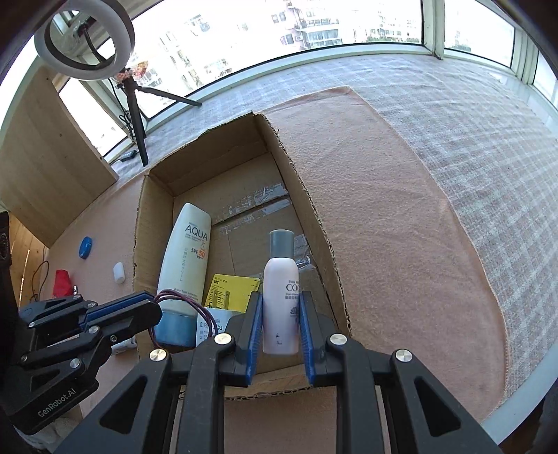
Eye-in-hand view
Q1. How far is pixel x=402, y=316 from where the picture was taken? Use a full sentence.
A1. Pixel x=402, y=316 sits 0.155 meters from the camera.

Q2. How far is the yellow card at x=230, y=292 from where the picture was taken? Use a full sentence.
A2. The yellow card at x=230, y=292 sits 0.194 meters from the camera.

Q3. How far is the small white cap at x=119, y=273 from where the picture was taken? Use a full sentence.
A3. The small white cap at x=119, y=273 sits 0.252 meters from the camera.

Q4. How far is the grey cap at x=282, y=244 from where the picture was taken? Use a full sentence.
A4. The grey cap at x=282, y=244 sits 0.125 meters from the camera.

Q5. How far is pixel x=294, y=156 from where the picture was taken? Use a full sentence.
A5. Pixel x=294, y=156 sits 0.254 meters from the camera.

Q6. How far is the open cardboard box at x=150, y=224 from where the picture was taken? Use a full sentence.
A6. The open cardboard box at x=150, y=224 sits 0.216 meters from the camera.

